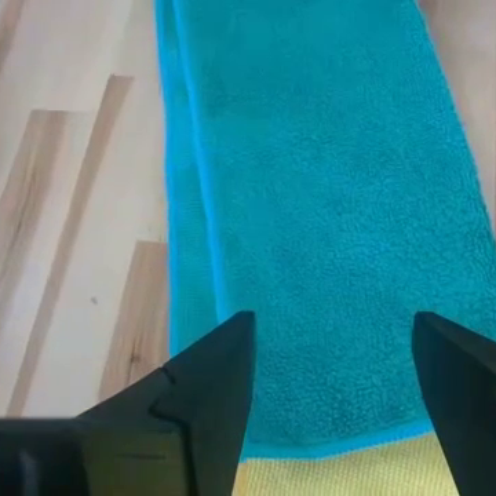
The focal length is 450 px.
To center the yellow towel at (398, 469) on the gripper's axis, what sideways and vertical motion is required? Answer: Right: 3.3 cm; down: 9.4 cm.
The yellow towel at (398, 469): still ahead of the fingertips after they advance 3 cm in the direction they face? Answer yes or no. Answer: Yes.
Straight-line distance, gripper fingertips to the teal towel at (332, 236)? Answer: Around 10.9 cm.
